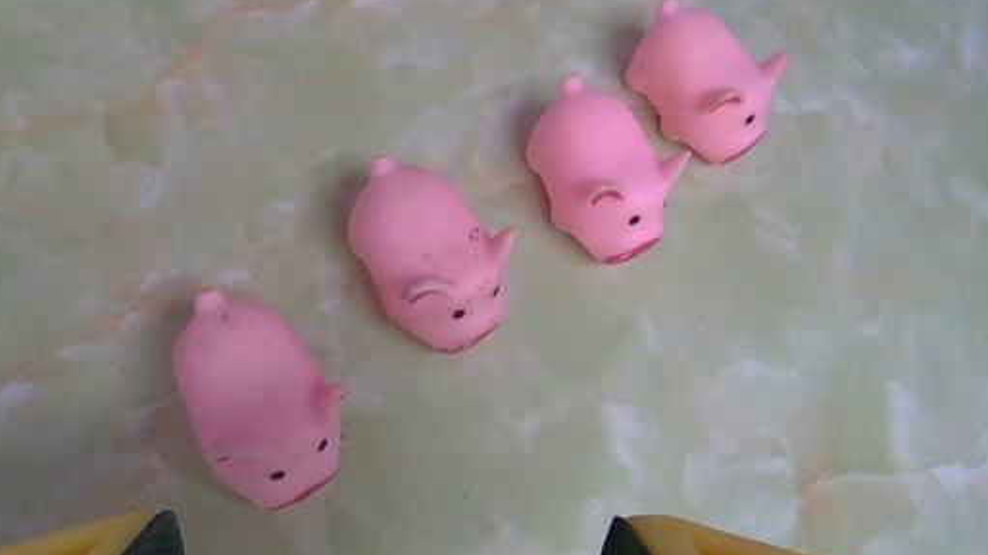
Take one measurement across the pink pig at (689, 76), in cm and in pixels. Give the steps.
Physical span ≈ 4.2 cm
Edge pixels: (637, 48), (767, 118)
Apparent span = √((767 - 637)² + (118 - 48)²) = 148 px
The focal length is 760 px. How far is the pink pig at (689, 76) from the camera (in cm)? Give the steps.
Depth = focal length × physical span / apparent span = 760 × 4.2 / 148 = 21.6 cm
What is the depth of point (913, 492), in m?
0.21
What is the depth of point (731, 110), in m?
0.21
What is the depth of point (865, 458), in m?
0.21
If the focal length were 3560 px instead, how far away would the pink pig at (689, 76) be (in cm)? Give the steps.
Depth = focal length × physical span / apparent span = 3560 × 4.2 / 148 = 101.0 cm
